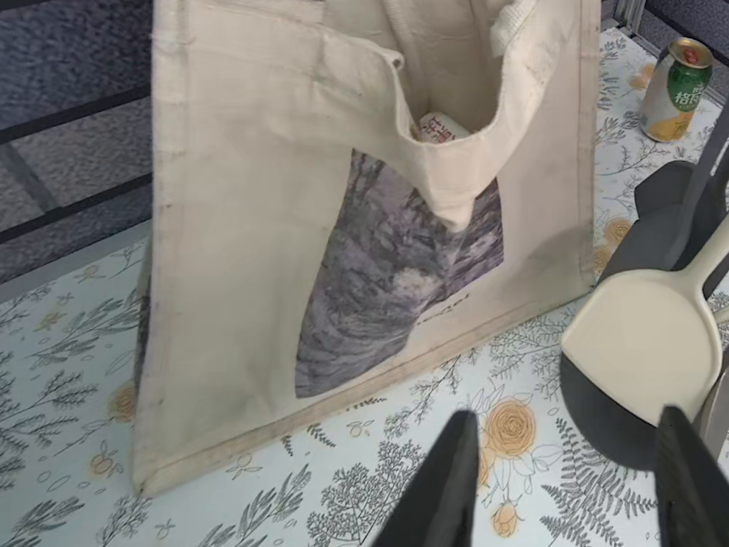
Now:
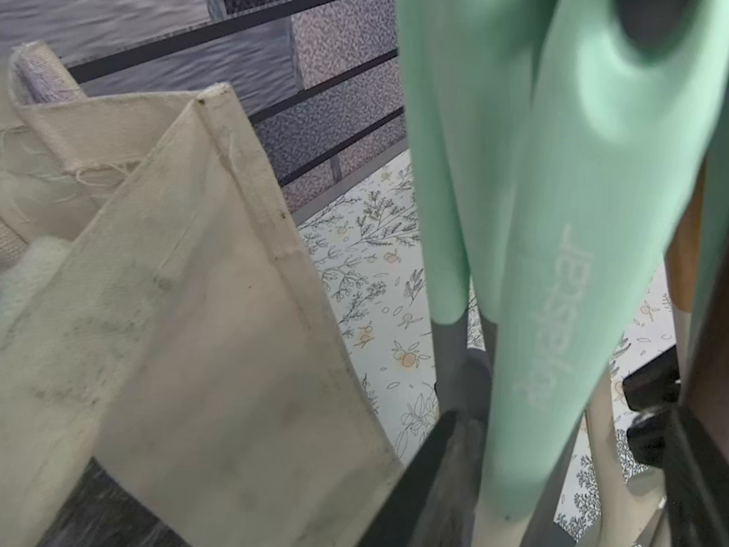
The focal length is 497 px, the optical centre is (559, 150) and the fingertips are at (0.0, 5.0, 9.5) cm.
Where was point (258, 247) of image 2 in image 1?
[576, 45]
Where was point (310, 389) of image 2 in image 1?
[565, 157]
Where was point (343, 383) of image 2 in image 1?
[584, 161]
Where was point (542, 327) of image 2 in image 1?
out of view
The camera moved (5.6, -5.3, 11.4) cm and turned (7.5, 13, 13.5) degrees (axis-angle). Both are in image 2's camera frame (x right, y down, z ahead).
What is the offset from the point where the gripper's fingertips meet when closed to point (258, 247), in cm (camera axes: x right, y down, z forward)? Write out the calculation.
Match in image 1: (576, 45)
Lens distortion: small
With the camera's turn undone = (576, 45) rotated by (-7.5, -13, -13.5) degrees = (446, 122)
Disparity in x = 446 − 258 = 188 px
Pixels from centre = 446 − 559 = -113 px
Depth = (focal length × move right − pixels from centre × move ahead) / disparity = (497 × 5.6 − (-113) × 11.4) / 188 = (2783.2 − (-1288.2)) / 188 = 4071.4 / 188 = 21.7 cm
Right of the camera ≈ -13.2 cm
Down from the camera ≈ 4.0 cm
From the fingertips = (right, down, depth) − fingertips = (-13.2, 4.0, 21.7) − (0.0, 5.0, 9.5) = (-13.2, -1.0, 12.2) cm
Would the fingertips close on that exact spot? no
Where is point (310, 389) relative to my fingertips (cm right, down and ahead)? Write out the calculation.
Match in image 1: (565, 157)
Lens distortion: small, but non-square pixels can throw off triangulation
Estimated depth ≈ 25.7 cm
Right of the camera ≈ -12.9 cm
Down from the camera ≈ 11.6 cm
From the fingertips = (right, down, depth) − fingertips = (-12.9, 11.6, 25.7) − (0.0, 5.0, 9.5) = (-12.9, 6.6, 16.2) cm
Would the fingertips close on that exact spot? no
